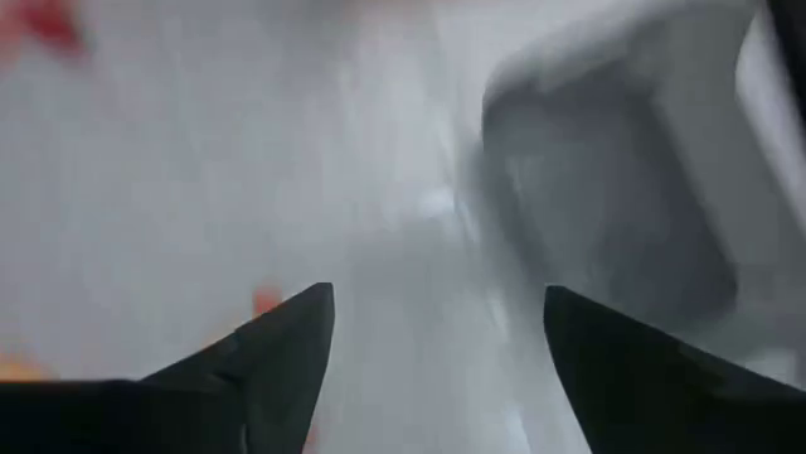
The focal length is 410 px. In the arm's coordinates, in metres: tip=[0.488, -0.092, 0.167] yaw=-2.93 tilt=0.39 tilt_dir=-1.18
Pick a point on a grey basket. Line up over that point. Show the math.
Grey basket: pixel (618, 189)
Going straight down, the gripper lands at: (438, 263)
Offset right in the picture ≈ 0.119 m
Offset up in the picture ≈ 0.048 m
Picture right, in the arm's axes = (cos(yaw), sin(yaw)) = (cos(-2.93), sin(-2.93)) = (-0.978, -0.210)
Picture up, in the arm's axes = (-sin(yaw), cos(yaw)) = (0.210, -0.978)
Move = offset right × picture right + offset up × picture up = 0.119 × (-0.978, -0.210) + 0.048 × (0.210, -0.978) = (-0.106, -0.072) m
Target = tip + move = (0.488, -0.092) + (-0.106, -0.072) = (0.382, -0.164) m
Distance to move = √((-0.106)² + (-0.072)²) = 0.128 m
Lined up already (within 0.02 m)? 0.128 ≥ 0.02, so no
